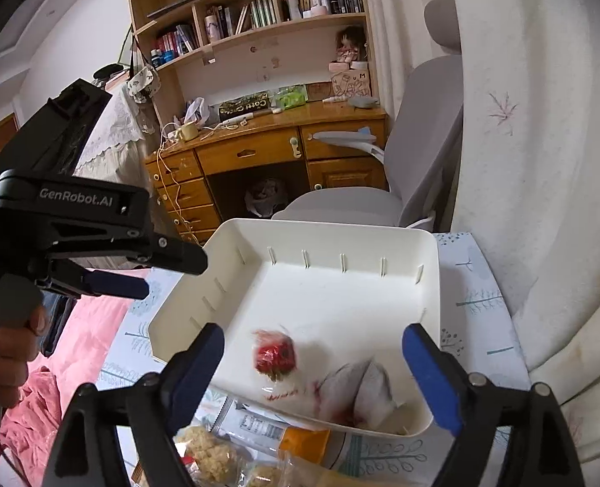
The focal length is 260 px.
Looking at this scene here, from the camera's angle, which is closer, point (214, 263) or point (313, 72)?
point (214, 263)

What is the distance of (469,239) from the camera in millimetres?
386

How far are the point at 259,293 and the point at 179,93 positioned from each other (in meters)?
1.56

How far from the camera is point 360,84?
1.10 m

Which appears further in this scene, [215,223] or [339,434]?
[215,223]

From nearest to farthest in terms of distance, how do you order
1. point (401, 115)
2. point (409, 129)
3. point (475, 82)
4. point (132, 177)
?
point (475, 82), point (409, 129), point (401, 115), point (132, 177)

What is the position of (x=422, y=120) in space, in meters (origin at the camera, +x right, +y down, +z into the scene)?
(0.276, -0.288, 0.496)

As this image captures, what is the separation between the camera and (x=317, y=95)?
1269 millimetres

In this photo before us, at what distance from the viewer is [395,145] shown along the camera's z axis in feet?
2.32

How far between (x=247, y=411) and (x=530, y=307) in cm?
36.6

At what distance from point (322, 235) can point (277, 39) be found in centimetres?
136.1

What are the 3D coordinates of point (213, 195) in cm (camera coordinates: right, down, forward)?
(-43.6, -24.2, 123.3)

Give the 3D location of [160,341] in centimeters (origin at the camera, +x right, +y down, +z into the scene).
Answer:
(-17.8, 12.1, 27.2)

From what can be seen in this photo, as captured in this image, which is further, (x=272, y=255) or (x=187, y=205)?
(x=187, y=205)

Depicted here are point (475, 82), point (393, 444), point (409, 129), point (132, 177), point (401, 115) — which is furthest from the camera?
point (132, 177)

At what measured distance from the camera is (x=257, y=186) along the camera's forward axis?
161.9 cm

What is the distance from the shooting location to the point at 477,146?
0.996 feet

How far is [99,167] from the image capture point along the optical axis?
1.10 m

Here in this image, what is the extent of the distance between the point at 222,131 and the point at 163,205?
59.2 centimetres

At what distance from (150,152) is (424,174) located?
1.39 meters

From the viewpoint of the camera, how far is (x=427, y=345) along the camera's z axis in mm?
89

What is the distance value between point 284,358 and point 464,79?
454mm

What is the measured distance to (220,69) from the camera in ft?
4.07
